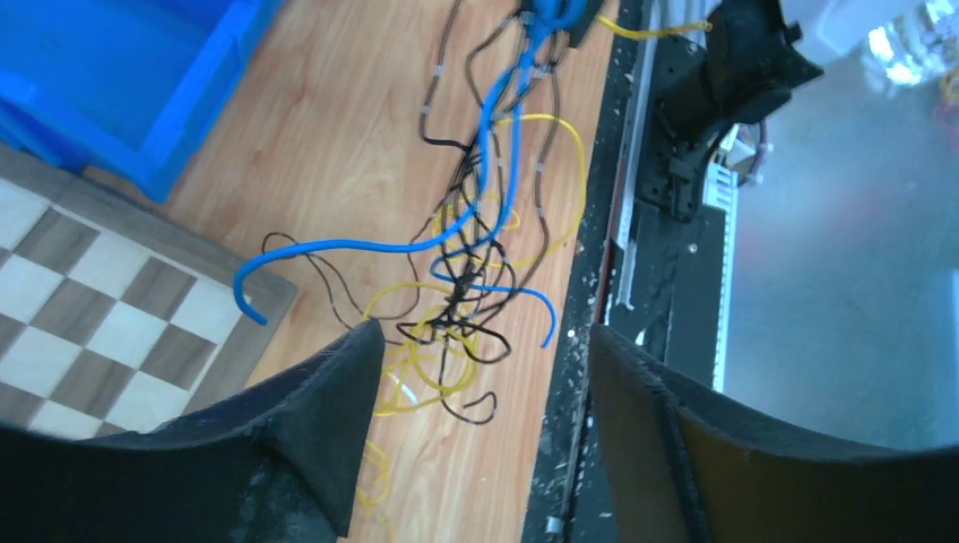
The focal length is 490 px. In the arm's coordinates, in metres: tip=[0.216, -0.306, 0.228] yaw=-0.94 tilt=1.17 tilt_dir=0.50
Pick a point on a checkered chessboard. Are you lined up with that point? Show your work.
Checkered chessboard: pixel (118, 321)
Going straight down, the gripper lands at: (396, 375)
Error right in the picture ≈ -0.166 m
Error up in the picture ≈ 0.023 m
Picture right, in the arm's axes = (cos(yaw), sin(yaw)) = (cos(-0.94), sin(-0.94)) = (0.590, -0.808)
Picture up, in the arm's axes = (-sin(yaw), cos(yaw)) = (0.808, 0.590)
Move = error right × picture right + error up × picture up = -0.166 × (0.590, -0.808) + 0.023 × (0.808, 0.590) = (-0.079, 0.148) m
Target = tip + move = (0.216, -0.306) + (-0.079, 0.148) = (0.137, -0.158) m
Distance to move = √((-0.079)² + 0.148²) = 0.168 m
Lined up (within 0.02 m)? 0.168 ≥ 0.02, so no
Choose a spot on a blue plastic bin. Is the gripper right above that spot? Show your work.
Blue plastic bin: pixel (121, 68)
Going straight down, the gripper lands at: (396, 375)
Error right in the picture ≈ -0.201 m
Error up in the picture ≈ 0.200 m
Picture right, in the arm's axes = (cos(yaw), sin(yaw)) = (cos(-0.94), sin(-0.94)) = (0.590, -0.808)
Picture up, in the arm's axes = (-sin(yaw), cos(yaw)) = (0.808, 0.590)
Move = error right × picture right + error up × picture up = -0.201 × (0.590, -0.808) + 0.200 × (0.808, 0.590) = (0.043, 0.280) m
Target = tip + move = (0.216, -0.306) + (0.043, 0.280) = (0.259, -0.026) m
Distance to move = √(0.043² + 0.280²) = 0.283 m
Lined up (within 0.02 m)? 0.283 ≥ 0.02, so no
